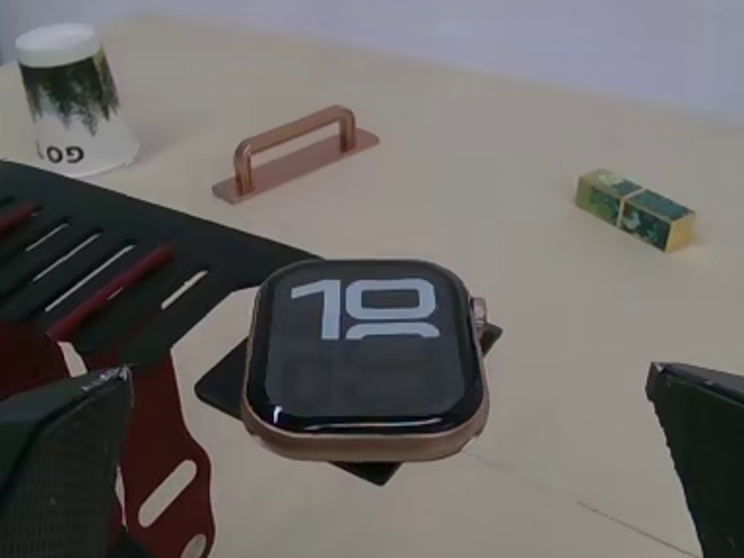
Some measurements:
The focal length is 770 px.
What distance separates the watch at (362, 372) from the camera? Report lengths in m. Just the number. 0.098
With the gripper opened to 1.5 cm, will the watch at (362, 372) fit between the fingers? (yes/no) No.
